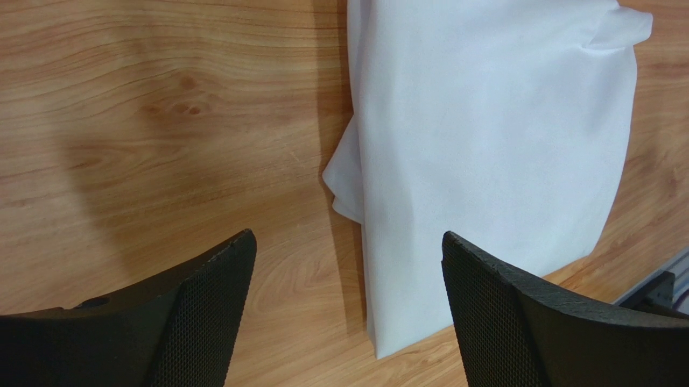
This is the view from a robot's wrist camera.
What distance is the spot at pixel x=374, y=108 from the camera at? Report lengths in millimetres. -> 166 mm
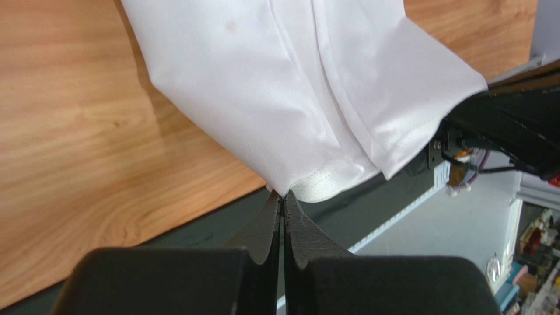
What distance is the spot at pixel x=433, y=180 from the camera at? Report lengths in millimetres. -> 399 mm
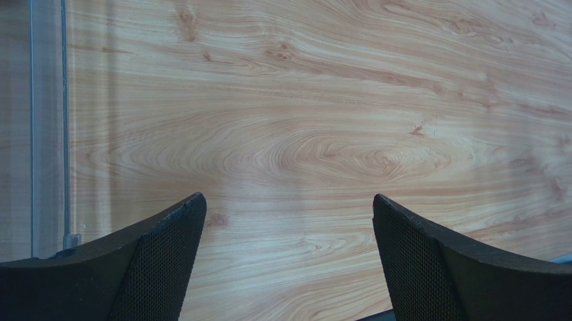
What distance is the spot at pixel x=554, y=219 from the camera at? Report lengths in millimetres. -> 496 mm
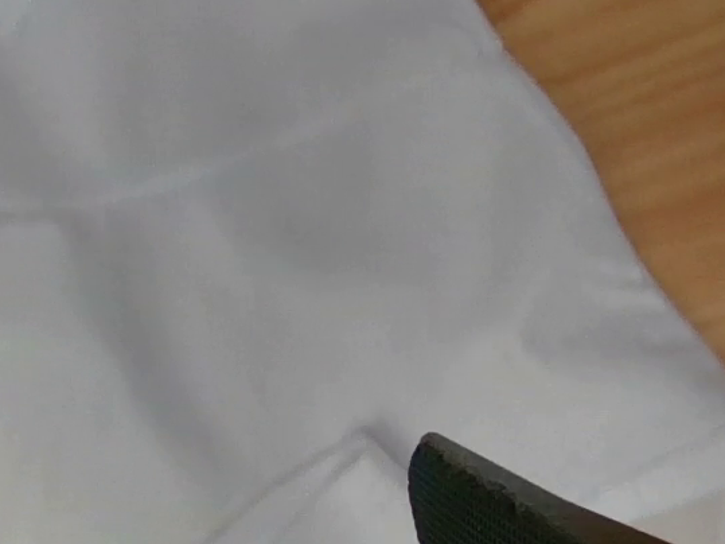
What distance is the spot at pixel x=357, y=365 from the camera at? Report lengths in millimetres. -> 271 mm
